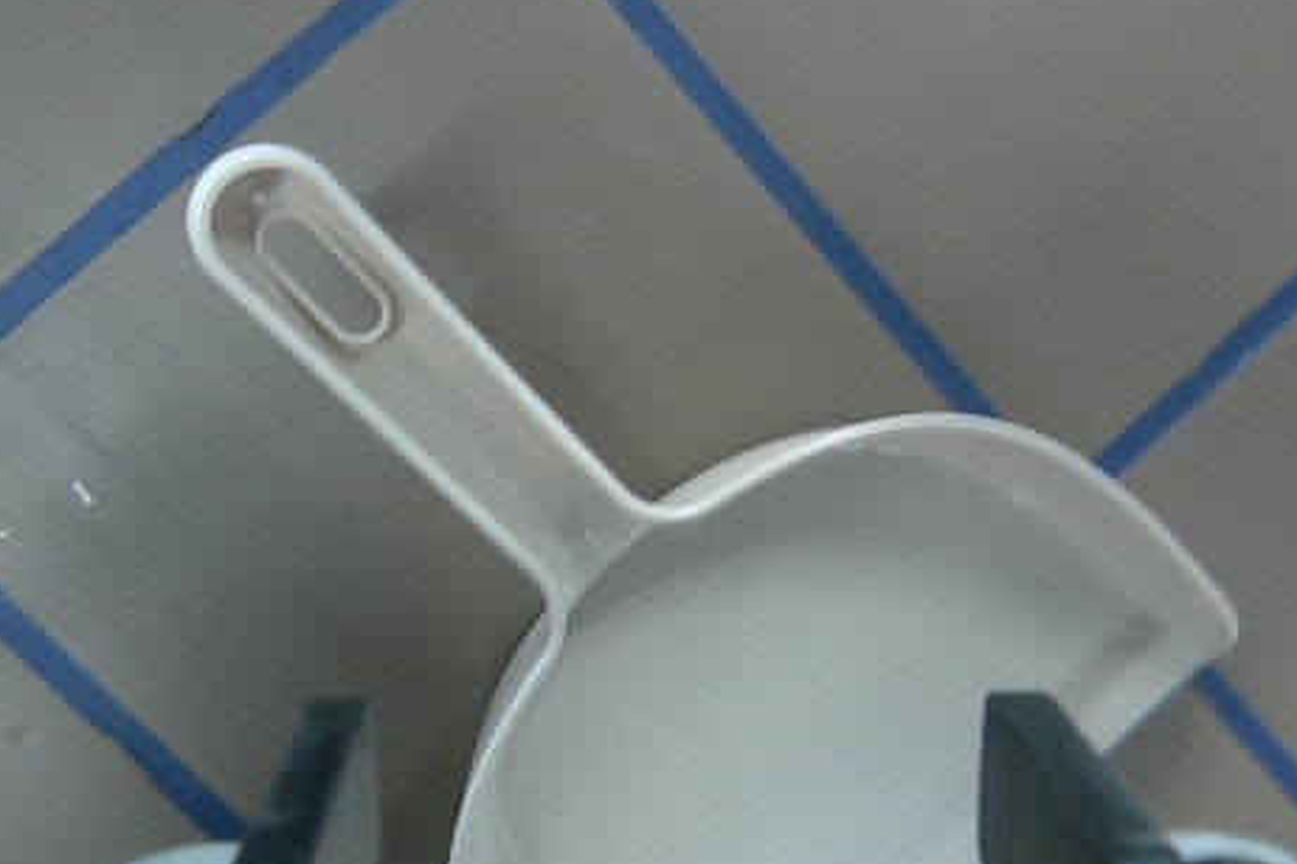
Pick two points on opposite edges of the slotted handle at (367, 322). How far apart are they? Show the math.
True size ≈ 14.9 cm
Opposite edges: (211, 166), (602, 558)
Size in the image = sqrt((602 - 211)^2 + (558 - 166)^2) = 554 px
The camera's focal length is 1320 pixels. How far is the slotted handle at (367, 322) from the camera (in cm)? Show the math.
Distance from the camera = focal length * true size / size in the image = 1320 * 14.9 / 554 = 35.5 cm
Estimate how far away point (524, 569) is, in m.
0.361
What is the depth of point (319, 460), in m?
0.359
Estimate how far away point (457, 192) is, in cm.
35.8
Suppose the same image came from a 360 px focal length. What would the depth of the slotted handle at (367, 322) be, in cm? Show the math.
Distance from the camera = focal length * true size / size in the image = 360 * 14.9 / 554 = 9.7 cm
